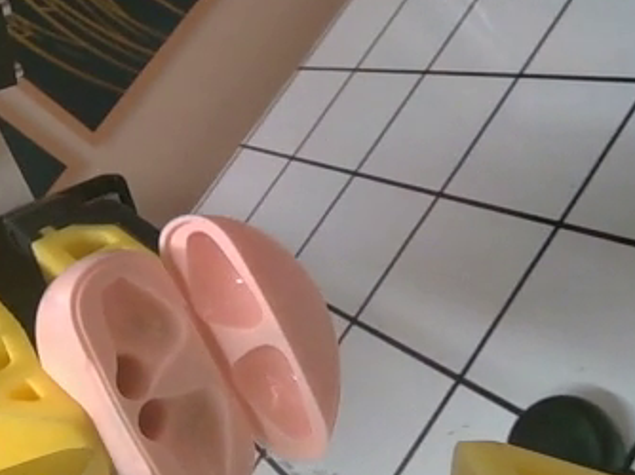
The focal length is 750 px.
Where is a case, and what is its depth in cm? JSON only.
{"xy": [141, 399], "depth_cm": 12.3}
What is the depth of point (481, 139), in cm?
49.6
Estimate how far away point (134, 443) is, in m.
0.121
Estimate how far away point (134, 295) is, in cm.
12.8
